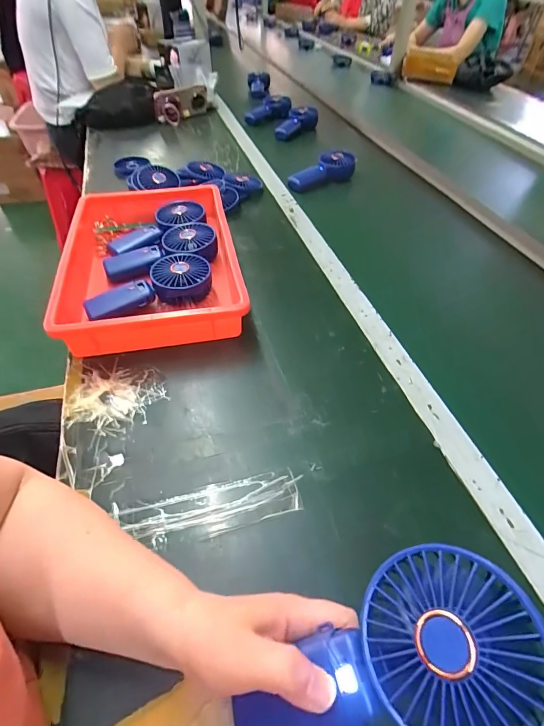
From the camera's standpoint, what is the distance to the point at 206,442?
409 mm

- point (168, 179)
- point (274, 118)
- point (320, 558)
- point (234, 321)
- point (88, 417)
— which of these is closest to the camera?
point (320, 558)

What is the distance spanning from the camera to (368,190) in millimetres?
996

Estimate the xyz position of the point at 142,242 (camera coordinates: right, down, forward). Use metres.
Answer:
(-0.218, -0.203, 0.627)

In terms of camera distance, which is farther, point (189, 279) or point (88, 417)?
point (189, 279)

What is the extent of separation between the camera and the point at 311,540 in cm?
34.2

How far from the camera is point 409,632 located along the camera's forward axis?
19.0 centimetres

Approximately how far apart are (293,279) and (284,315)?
0.093 meters

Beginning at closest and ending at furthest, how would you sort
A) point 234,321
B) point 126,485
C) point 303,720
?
point 303,720 → point 126,485 → point 234,321

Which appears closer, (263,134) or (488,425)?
(488,425)

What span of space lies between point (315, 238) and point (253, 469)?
19.99 inches

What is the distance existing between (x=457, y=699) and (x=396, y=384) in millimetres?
328

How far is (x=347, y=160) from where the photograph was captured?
0.894 m

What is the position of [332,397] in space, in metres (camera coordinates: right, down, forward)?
(0.074, 0.042, 0.455)

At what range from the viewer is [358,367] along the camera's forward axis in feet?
1.603

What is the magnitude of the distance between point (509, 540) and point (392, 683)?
0.771ft

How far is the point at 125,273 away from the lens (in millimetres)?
593

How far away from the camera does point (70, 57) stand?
50.60 inches

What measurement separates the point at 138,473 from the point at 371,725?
0.275 meters

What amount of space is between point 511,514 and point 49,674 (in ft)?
1.374

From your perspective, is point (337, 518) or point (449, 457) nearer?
point (337, 518)

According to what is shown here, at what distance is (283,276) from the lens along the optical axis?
0.632 meters

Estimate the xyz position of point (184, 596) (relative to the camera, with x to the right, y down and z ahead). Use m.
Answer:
(-0.060, 0.159, 0.254)
